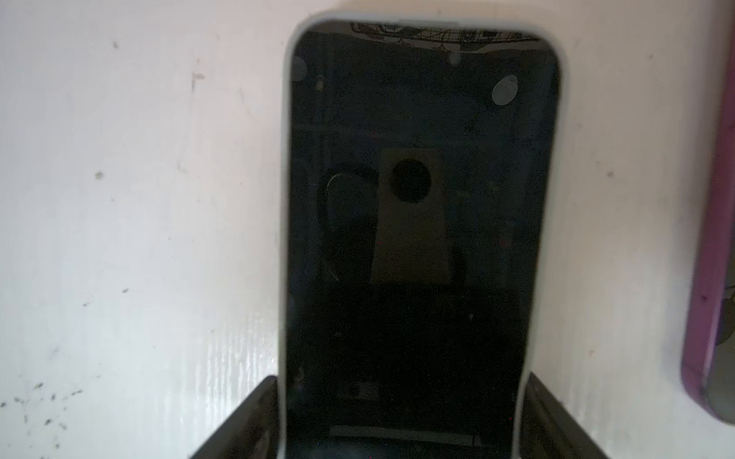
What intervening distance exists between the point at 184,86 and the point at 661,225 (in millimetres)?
153

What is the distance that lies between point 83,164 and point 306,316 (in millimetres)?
92

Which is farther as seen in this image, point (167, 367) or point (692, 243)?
point (167, 367)

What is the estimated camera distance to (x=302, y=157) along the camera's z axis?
0.274 feet

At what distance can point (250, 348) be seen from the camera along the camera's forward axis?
0.110m

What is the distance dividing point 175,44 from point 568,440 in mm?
149

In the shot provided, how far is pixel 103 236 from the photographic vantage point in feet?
0.369

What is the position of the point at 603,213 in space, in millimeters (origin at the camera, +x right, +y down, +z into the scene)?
(72, -5, 84)

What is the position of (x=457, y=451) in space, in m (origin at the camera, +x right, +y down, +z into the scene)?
(0.027, 0.062, 0.089)

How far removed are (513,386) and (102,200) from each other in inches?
5.69

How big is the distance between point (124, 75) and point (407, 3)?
3.64 inches

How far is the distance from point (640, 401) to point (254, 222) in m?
0.137

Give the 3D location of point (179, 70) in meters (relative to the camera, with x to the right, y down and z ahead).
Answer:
(-0.059, -0.047, 0.100)

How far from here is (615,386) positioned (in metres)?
0.090

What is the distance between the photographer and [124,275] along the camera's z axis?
0.373ft

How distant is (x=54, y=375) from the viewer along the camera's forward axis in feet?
0.408

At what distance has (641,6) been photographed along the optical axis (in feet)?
0.244

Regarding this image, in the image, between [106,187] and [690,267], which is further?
[106,187]

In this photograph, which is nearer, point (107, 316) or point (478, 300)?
point (478, 300)

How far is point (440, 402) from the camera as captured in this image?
8.7 cm

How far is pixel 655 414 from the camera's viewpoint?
0.088m
